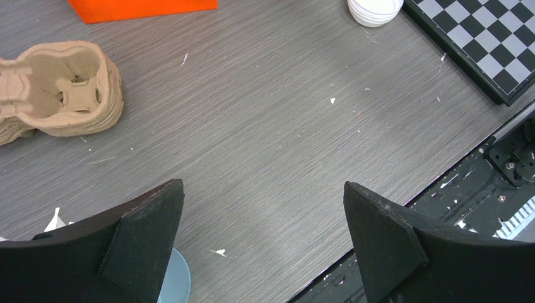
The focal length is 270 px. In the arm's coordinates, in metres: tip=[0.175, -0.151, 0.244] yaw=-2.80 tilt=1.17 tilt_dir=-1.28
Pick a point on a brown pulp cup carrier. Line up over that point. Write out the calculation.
Brown pulp cup carrier: pixel (60, 82)
Spot straight below the gripper: (247, 215)
Offset right in the picture ≈ -0.248 m
Offset up in the picture ≈ 0.163 m
Picture right, in the arm's axes = (cos(yaw), sin(yaw)) = (cos(-2.80), sin(-2.80)) = (-0.942, -0.335)
Picture up, in the arm's axes = (-sin(yaw), cos(yaw)) = (0.335, -0.942)
Move = offset right × picture right + offset up × picture up = -0.248 × (-0.942, -0.335) + 0.163 × (0.335, -0.942) = (0.288, -0.070) m
Goal = tip + move = (0.175, -0.151) + (0.288, -0.070) = (0.463, -0.221) m
Length of the move = √(0.288² + (-0.070)²) = 0.296 m
Already lined up (within 0.02 m)? 0.296 ≥ 0.02, so no
